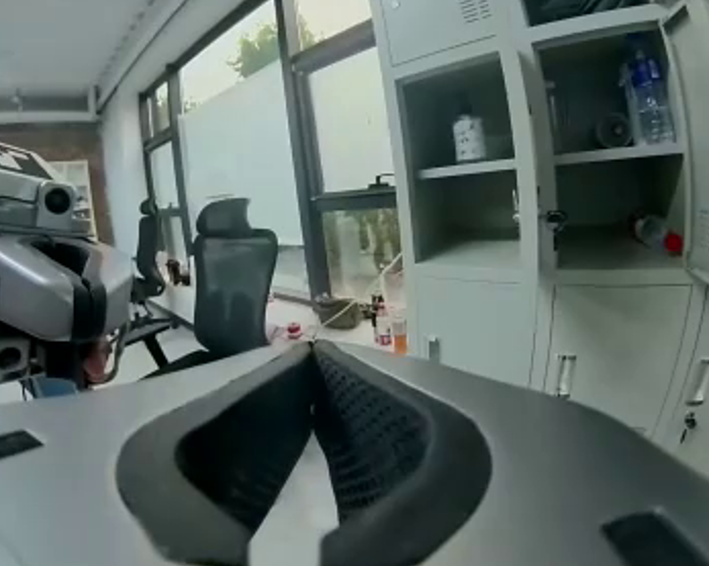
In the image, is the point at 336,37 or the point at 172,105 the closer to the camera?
the point at 336,37

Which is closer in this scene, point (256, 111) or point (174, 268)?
point (256, 111)

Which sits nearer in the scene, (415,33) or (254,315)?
(415,33)

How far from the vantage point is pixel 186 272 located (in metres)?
2.85

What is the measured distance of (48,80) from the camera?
2.01 m

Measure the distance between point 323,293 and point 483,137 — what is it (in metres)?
1.45

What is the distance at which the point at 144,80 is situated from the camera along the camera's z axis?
2383 millimetres

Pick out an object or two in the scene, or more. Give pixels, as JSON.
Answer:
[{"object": "lockers", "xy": [583, 90]}]

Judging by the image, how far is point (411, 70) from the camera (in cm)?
55.9

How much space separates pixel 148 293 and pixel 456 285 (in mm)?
2678

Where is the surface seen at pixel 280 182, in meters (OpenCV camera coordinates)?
(-0.472, -0.634, 1.882)

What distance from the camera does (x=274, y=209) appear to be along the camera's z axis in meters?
2.00

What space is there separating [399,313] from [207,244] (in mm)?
965

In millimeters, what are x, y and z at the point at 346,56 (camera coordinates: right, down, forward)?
(-18, -1158, 1321)

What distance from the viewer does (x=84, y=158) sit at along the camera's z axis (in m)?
2.95

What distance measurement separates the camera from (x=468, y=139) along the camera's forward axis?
2.159 feet

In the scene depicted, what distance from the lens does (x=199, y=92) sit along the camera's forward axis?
6.937 ft

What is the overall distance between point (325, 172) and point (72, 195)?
1.64m
